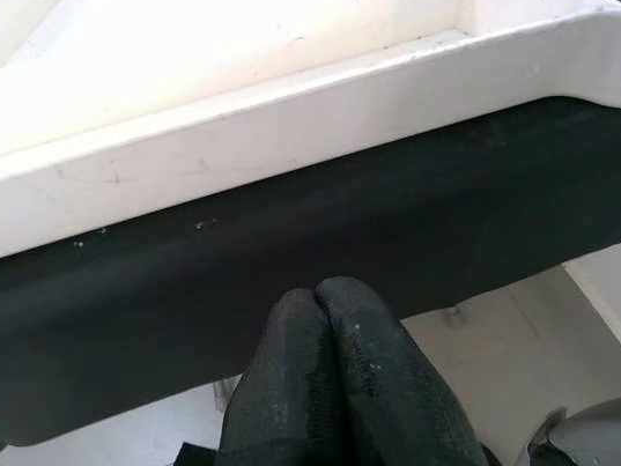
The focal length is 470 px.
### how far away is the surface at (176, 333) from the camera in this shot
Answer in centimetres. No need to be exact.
18 centimetres

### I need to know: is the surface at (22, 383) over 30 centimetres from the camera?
No

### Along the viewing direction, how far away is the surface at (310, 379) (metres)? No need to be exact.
0.07 metres

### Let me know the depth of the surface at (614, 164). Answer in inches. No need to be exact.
8 inches

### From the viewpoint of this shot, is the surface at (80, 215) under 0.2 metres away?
Yes

